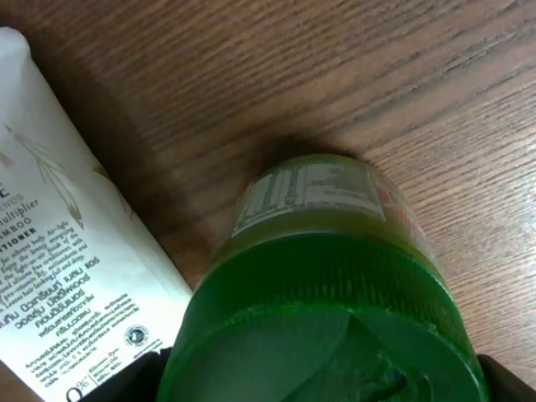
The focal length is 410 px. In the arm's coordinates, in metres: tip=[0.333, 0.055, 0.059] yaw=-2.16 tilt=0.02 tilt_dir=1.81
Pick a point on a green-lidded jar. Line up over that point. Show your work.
Green-lidded jar: at (323, 368)
Spot straight below the gripper: (309, 379)
Gap right in the picture ≈ 0.003 m
Gap up in the picture ≈ 0.021 m
Picture right, in the arm's axes = (cos(yaw), sin(yaw)) = (cos(-2.16), sin(-2.16)) = (-0.556, -0.831)
Picture up, in the arm's axes = (-sin(yaw), cos(yaw)) = (0.831, -0.556)
Move = gap right × picture right + gap up × picture up = 0.003 × (-0.556, -0.831) + 0.021 × (0.831, -0.556) = (0.016, -0.014) m
Goal = tip + move = (0.333, 0.055) + (0.016, -0.014) = (0.349, 0.041) m
Distance to move = √(0.016² + (-0.014)²) = 0.021 m
Lined up before moving (within 0.02 m)? 0.021 ≥ 0.02, so no
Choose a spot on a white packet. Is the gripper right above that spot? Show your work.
White packet: at (38, 258)
Spot straight below the gripper: (309, 379)
Gap right in the picture ≈ -0.086 m
Gap up in the picture ≈ 0.008 m
Picture right, in the arm's axes = (cos(yaw), sin(yaw)) = (cos(-2.16), sin(-2.16)) = (-0.556, -0.831)
Picture up, in the arm's axes = (-sin(yaw), cos(yaw)) = (0.831, -0.556)
Move = gap right × picture right + gap up × picture up = -0.086 × (-0.556, -0.831) + 0.008 × (0.831, -0.556) = (0.054, 0.067) m
Goal = tip + move = (0.333, 0.055) + (0.054, 0.067) = (0.387, 0.122) m
Distance to move = √(0.054² + 0.067²) = 0.086 m
Lined up (within 0.02 m)? 0.086 ≥ 0.02, so no
